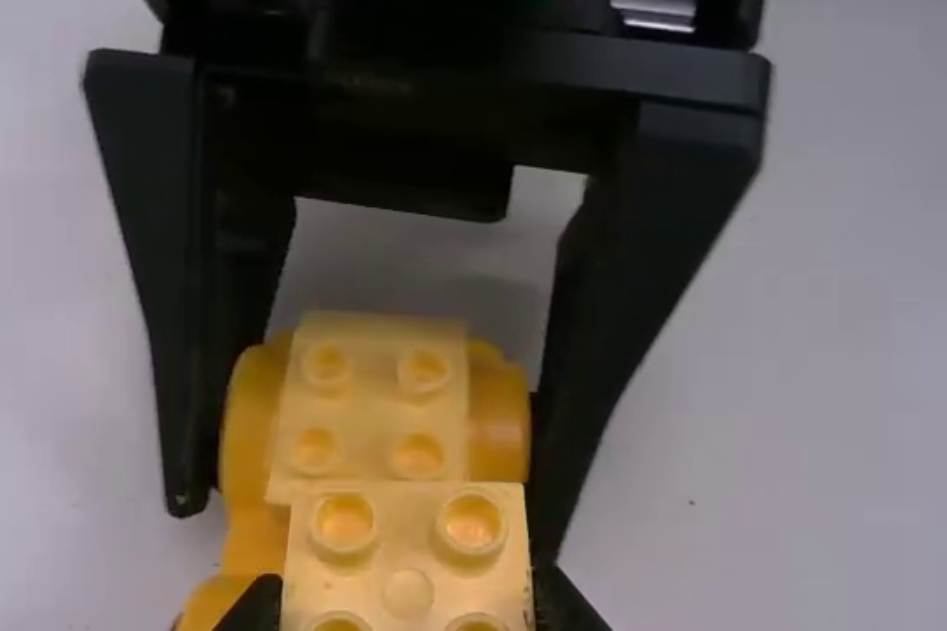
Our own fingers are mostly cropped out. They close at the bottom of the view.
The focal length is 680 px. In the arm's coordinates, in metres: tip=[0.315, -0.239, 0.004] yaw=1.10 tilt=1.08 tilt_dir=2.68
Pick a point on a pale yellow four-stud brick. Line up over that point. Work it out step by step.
Pale yellow four-stud brick: pixel (407, 605)
Spot straight below the gripper: (407, 610)
Gap right in the image: about 0.000 m
Gap up in the image: about -0.001 m
Image right, in the arm's axes = (cos(yaw), sin(yaw)) = (cos(1.10), sin(1.10)) = (0.454, 0.891)
Image up, in the arm's axes = (-sin(yaw), cos(yaw)) = (-0.891, 0.454)
Move = gap right * image right + gap up * image up = 0.000 * (0.454, 0.891) + (-0.001) * (-0.891, 0.454) = (0.001, 0.000) m
Goal = tip + move = (0.315, -0.239) + (0.001, 0.000) = (0.316, -0.239) m
Distance to move = sqrt(0.001^2 + 0.000^2) = 0.001 m
Lined up before the move (within 0.02 m)? 0.001 < 0.02, so yes
